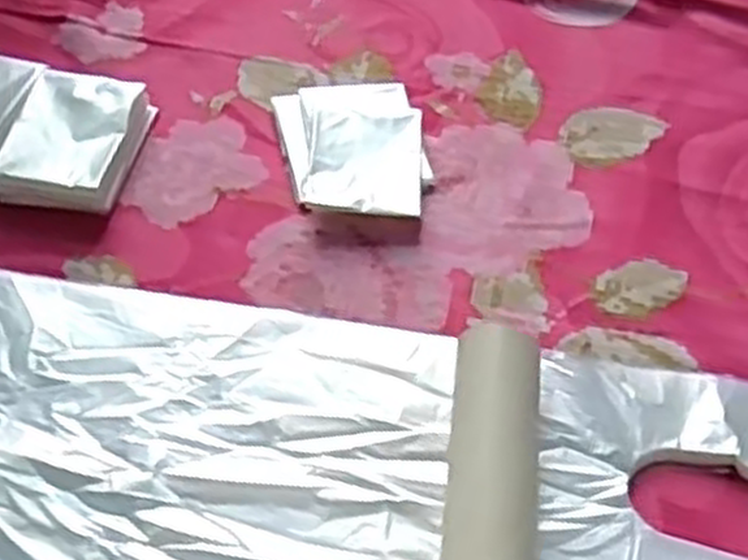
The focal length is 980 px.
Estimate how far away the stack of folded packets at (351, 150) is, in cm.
57.3
